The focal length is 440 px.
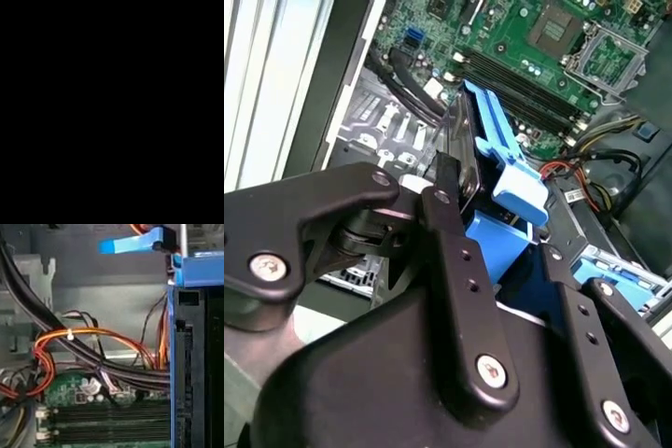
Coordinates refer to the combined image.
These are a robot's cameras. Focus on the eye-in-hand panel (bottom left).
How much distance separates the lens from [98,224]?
17.64 inches

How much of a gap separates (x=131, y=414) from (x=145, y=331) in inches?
3.32

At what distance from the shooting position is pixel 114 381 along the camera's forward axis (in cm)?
39.6

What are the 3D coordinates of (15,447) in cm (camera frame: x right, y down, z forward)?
(-9.0, 10.7, 44.0)

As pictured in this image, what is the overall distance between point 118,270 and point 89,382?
0.382 feet

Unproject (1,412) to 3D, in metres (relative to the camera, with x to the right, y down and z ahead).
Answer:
(-0.107, 0.075, 0.457)

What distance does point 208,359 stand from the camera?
0.403ft

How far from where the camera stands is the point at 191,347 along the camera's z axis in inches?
4.88

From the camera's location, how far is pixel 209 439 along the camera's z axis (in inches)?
4.89

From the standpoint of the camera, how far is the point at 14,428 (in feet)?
1.437

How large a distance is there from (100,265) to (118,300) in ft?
0.132

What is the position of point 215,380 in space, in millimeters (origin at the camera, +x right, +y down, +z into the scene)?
(30, 13, 123)

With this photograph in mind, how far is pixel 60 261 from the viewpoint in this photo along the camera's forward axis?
1.505 ft

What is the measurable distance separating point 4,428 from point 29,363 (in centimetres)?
8.0

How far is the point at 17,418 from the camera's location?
445 millimetres

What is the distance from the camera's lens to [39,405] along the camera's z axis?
1.433ft
